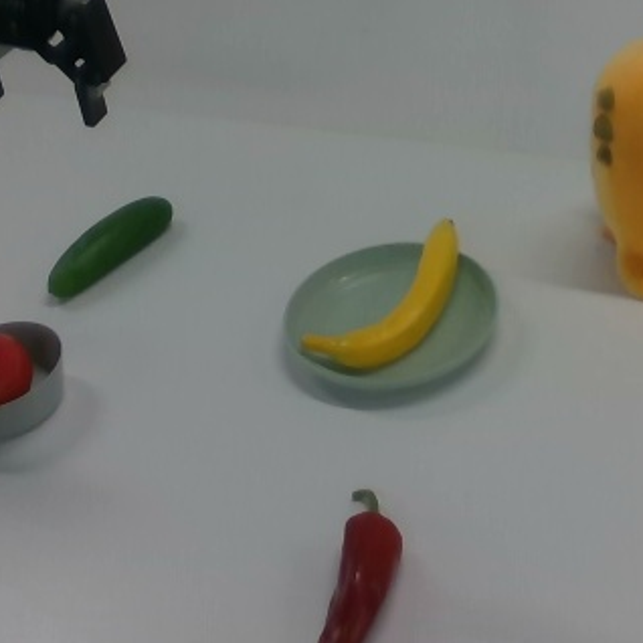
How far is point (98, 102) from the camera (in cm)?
88.4
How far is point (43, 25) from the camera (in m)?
0.85
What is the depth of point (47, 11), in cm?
83.9
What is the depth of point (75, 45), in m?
0.87
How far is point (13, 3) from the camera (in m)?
0.84
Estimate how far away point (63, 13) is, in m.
0.84
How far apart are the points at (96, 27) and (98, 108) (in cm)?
6.5
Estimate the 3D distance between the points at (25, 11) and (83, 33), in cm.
4.7
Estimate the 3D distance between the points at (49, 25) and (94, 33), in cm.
3.4
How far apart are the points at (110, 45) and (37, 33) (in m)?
0.05
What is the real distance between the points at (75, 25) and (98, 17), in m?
0.02
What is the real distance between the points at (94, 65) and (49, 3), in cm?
5.2
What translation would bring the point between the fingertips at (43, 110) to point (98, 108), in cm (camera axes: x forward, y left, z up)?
-3.4, -4.8, -0.1
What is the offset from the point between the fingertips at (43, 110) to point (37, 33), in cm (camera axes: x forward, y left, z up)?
-6.9, -1.3, 4.9
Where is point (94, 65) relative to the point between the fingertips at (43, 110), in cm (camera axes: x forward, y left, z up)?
-6.9, -5.2, 2.6
